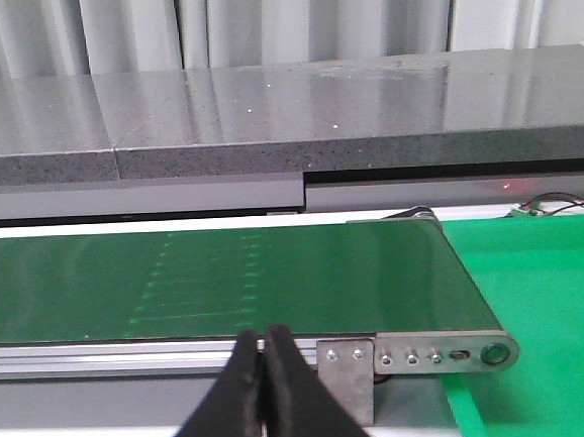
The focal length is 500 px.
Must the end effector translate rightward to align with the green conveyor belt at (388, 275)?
Yes.
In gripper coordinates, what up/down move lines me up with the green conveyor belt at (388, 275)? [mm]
Shift 80 millimetres down.
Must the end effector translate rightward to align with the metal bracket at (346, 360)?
Yes.
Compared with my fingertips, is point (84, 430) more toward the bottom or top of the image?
Point (84, 430) is nearer the bottom of the image than the fingertips.
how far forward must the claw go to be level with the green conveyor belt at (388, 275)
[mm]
Still 216 millimetres.
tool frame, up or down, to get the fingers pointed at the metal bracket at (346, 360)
Shift down.
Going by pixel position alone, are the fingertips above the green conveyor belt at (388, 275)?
No.
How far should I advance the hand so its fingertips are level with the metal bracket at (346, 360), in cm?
15 centimetres or so.
